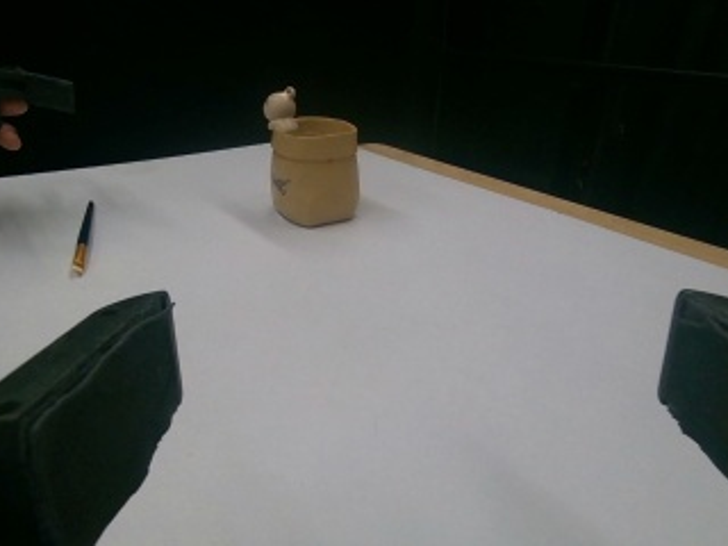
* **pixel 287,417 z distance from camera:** 9 in
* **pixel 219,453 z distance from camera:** 8 in
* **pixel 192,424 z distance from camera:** 9 in
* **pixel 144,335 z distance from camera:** 3 in
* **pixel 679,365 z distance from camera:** 3 in
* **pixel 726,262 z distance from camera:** 16 in
